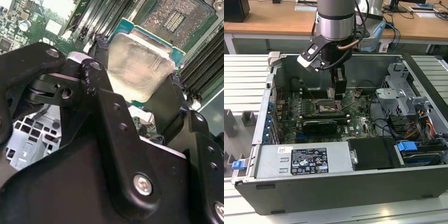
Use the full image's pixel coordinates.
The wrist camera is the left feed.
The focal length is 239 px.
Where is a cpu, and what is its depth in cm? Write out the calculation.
Pixel: (138, 66)
Opposite edges: (108, 49), (163, 80)
Apparent span = sqrt((163 - 108)^2 + (80 - 49)^2) = 63 px
Physical span ≈ 4.0 cm
Distance from the camera = focal length * physical span / apparent span = 239 * 4.0 / 63 = 15.2 cm
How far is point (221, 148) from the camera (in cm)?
10.8
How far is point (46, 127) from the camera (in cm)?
31.7
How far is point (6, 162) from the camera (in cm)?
6.3
